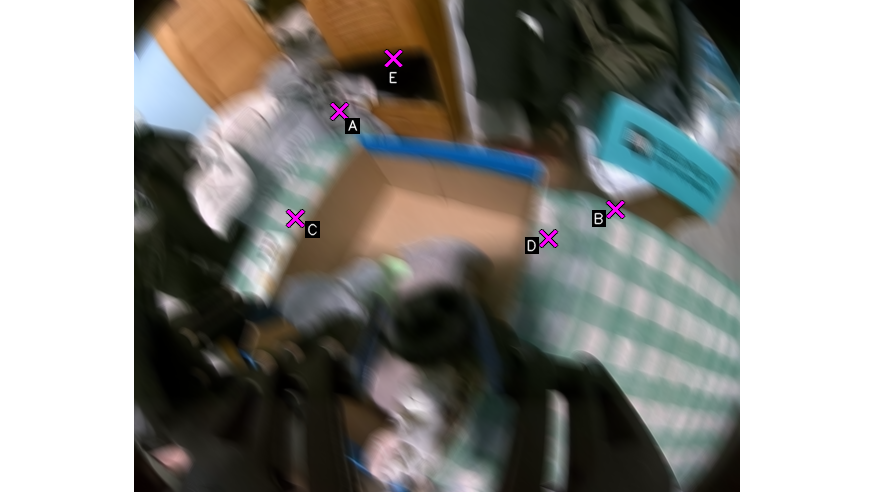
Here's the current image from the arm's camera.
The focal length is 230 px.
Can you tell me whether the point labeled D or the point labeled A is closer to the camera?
Weighing the point labeled D against the point labeled A for camera distance, the nearer is the point labeled D.
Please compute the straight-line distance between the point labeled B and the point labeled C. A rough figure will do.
The distance from the point labeled B to the point labeled C is 54cm.
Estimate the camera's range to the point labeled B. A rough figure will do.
As far as I can tell, the point labeled B is 23cm from the camera.
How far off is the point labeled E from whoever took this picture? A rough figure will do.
The depth of the point labeled E is 71cm.
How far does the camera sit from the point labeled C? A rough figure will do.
The scene depth at the point labeled C is 41cm.
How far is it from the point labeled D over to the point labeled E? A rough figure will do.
Between the point labeled D and the point labeled E, the distance is 90cm.
